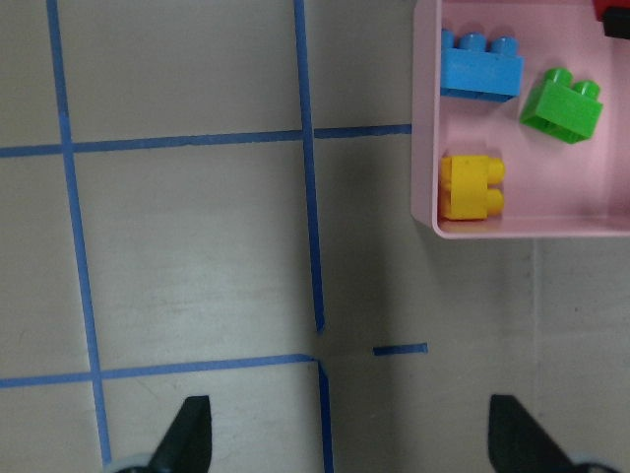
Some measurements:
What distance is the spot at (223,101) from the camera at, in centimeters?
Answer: Roughly 45.7 cm.
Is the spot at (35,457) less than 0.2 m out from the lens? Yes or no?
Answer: No.
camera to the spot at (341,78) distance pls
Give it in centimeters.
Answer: Roughly 46.1 cm.
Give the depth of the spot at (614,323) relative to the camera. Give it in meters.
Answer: Roughly 0.511 m.
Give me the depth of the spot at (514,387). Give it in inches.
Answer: Roughly 20.2 in.
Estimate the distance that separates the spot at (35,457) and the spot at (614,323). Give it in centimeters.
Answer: Roughly 65.2 cm.
